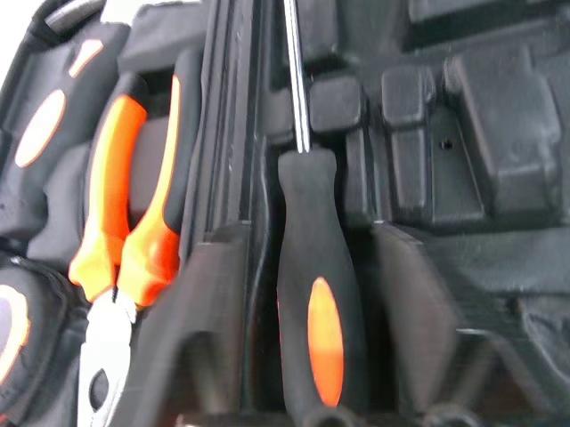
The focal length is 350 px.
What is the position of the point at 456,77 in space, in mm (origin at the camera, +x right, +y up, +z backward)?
(51, 40, -101)

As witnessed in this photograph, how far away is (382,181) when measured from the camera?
10.3 centimetres

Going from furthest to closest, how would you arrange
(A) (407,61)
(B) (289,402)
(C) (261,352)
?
(A) (407,61)
(C) (261,352)
(B) (289,402)

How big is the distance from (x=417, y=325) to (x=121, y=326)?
89mm

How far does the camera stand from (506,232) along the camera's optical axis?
9.6cm

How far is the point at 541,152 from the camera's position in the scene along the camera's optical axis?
0.087 meters

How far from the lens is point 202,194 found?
0.370 feet

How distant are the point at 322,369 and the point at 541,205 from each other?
69 millimetres

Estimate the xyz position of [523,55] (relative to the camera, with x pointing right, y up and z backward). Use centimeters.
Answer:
(6.7, 4.5, -9.6)

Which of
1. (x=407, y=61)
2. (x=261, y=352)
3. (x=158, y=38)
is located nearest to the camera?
(x=261, y=352)

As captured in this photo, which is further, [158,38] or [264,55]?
[158,38]

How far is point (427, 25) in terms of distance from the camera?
0.119 m

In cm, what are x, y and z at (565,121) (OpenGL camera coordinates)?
(8.0, 2.7, -9.8)

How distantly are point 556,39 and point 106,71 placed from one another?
6.82 inches

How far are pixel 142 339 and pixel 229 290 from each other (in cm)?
1.7

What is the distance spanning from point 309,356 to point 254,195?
0.176ft

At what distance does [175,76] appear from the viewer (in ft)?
0.455

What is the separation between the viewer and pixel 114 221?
0.127 meters

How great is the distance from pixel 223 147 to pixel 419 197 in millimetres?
63

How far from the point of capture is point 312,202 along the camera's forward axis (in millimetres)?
91

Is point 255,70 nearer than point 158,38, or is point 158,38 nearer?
point 255,70

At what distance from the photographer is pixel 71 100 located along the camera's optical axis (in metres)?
0.154

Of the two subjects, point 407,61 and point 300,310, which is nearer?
point 300,310
